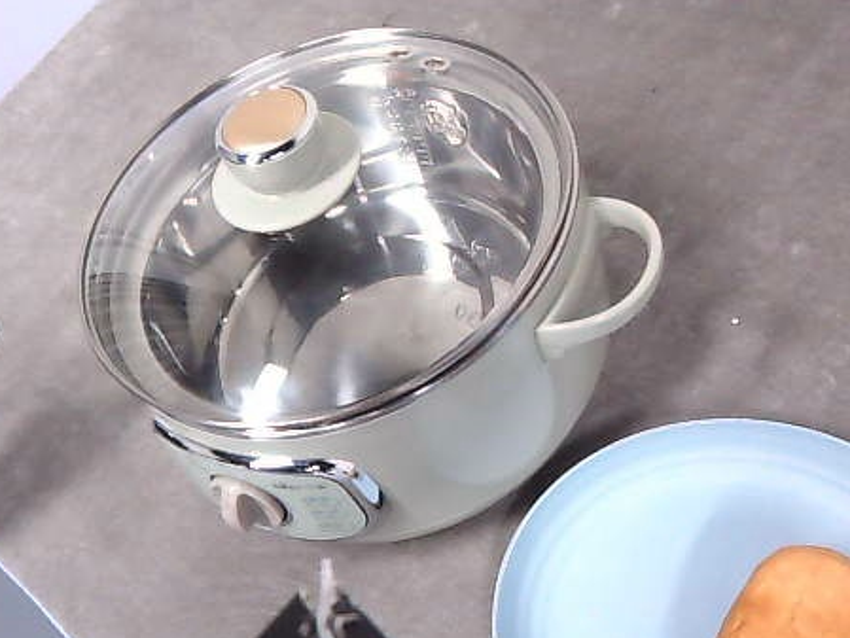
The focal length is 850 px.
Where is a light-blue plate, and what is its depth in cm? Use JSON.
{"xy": [629, 563], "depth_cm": 40.5}
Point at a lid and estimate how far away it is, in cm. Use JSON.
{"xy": [262, 265], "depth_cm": 50.7}
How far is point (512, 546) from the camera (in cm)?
41.1
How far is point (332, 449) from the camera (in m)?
0.35
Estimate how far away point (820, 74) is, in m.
0.50
